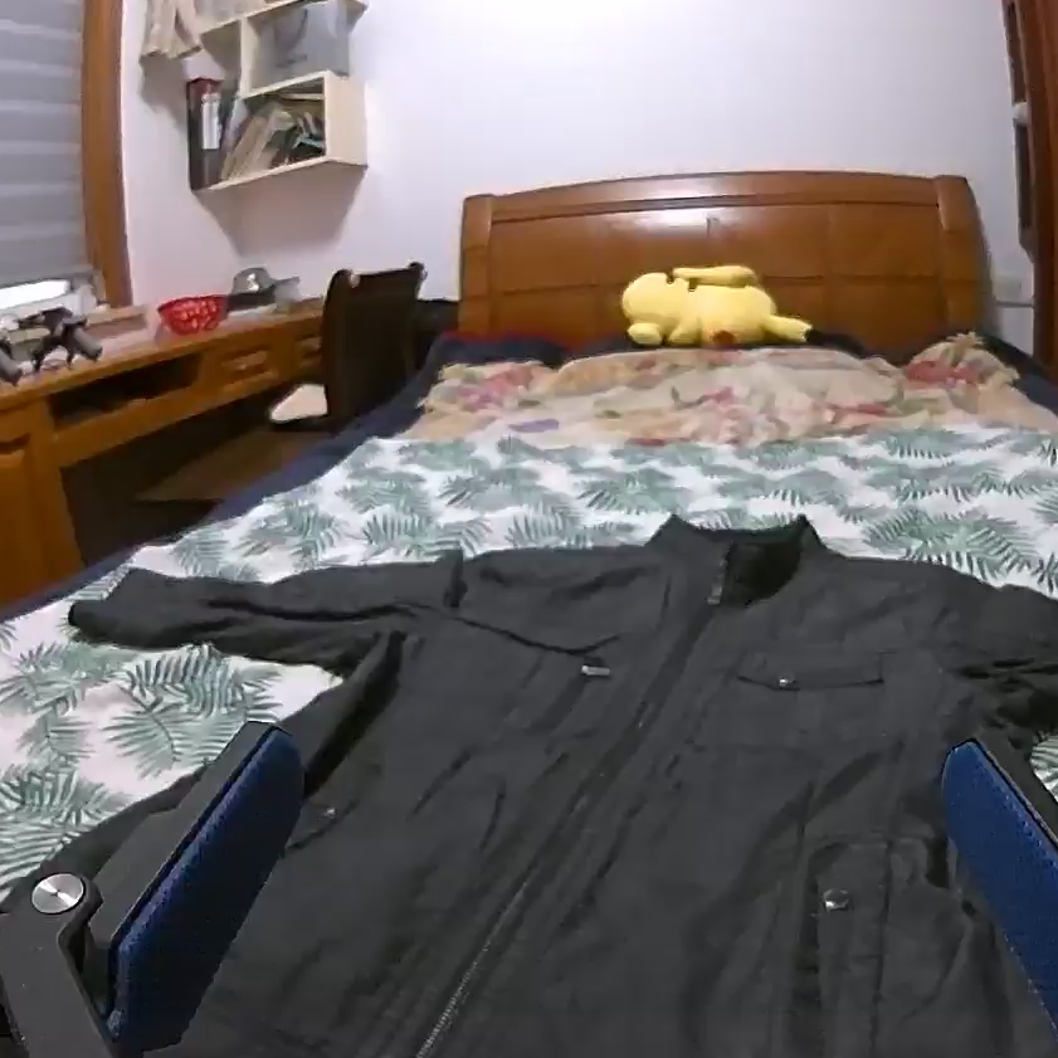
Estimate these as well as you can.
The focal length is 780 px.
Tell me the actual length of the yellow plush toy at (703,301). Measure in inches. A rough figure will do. 15 in
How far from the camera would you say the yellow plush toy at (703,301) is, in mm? 1847 mm
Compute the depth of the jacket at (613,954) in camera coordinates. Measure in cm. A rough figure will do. 31 cm
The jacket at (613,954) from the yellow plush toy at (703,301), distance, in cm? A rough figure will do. 171 cm
